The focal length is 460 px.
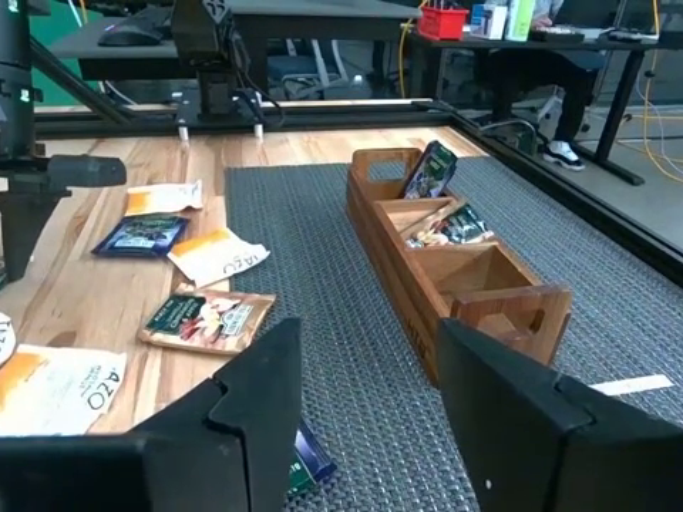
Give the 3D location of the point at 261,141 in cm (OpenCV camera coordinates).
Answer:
(-11.5, -16.4, 65.8)

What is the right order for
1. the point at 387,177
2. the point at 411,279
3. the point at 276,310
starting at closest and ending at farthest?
the point at 411,279 → the point at 276,310 → the point at 387,177

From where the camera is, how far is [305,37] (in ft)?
3.185

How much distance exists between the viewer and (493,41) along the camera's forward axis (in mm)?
2235

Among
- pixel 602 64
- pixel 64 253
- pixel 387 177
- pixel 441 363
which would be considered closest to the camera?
pixel 441 363

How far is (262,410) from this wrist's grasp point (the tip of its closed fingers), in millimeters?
47

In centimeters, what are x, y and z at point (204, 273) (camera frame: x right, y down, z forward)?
(-11.1, 1.4, 36.9)

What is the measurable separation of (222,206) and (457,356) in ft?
1.371

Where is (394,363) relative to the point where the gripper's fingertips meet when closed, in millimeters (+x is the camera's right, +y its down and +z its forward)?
(26, 50, 185)

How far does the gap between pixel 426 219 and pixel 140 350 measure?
0.236 m

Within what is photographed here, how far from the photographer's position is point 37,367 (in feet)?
0.884

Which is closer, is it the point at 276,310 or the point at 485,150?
the point at 276,310

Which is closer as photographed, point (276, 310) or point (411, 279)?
point (411, 279)

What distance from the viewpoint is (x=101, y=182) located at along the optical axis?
1.179ft

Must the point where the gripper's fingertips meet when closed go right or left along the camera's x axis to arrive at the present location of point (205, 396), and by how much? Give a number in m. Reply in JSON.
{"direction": "left", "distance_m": 0.028}

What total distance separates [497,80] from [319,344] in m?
3.019

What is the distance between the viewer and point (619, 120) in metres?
2.920

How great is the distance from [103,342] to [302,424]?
0.148 m

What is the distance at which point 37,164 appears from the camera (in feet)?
1.095

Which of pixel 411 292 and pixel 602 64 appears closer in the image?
pixel 411 292

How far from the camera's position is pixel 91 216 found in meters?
0.445

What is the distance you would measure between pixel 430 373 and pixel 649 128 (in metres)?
4.334

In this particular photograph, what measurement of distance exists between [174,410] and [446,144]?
66.5 cm

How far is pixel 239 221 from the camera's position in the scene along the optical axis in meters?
0.450

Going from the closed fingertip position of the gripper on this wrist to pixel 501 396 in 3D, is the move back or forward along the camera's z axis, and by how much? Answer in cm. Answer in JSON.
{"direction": "back", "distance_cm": 3.5}

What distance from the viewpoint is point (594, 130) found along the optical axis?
3.476 metres

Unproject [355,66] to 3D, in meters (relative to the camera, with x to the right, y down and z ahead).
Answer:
(0.100, -1.416, 3.435)
